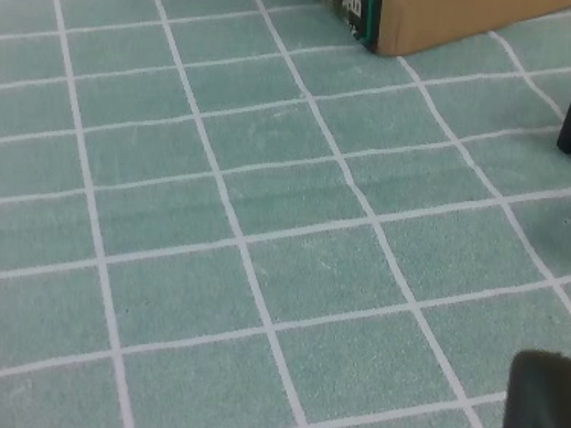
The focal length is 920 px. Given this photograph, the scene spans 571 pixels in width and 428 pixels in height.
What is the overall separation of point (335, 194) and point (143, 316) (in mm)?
90

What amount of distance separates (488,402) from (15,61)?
25.0cm

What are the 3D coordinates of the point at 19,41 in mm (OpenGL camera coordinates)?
(-121, 78, -415)

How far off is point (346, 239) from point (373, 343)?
4.7 cm

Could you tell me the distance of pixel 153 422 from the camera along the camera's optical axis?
0.855 feet

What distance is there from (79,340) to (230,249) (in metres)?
0.06

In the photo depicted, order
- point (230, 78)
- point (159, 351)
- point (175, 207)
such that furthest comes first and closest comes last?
point (230, 78), point (175, 207), point (159, 351)

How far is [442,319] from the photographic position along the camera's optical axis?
0.30 meters

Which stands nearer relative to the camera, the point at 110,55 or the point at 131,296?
the point at 131,296

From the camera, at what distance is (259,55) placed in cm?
41.3

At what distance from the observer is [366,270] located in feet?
1.03

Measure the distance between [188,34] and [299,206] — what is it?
130 mm

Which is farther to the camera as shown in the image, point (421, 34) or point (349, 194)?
point (421, 34)

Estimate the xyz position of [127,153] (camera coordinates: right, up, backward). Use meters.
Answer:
(-0.061, 0.024, -0.355)

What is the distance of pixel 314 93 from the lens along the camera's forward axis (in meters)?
0.39

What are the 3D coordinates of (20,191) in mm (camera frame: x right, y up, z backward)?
(-97, 8, -335)

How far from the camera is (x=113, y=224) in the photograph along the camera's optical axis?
323mm

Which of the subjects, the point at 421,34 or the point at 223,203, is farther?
the point at 421,34

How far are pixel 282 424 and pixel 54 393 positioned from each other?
67mm

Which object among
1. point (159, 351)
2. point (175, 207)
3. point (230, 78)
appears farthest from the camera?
point (230, 78)

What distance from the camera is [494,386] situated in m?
0.28

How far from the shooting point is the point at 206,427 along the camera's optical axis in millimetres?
260

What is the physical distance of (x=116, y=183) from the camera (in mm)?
341
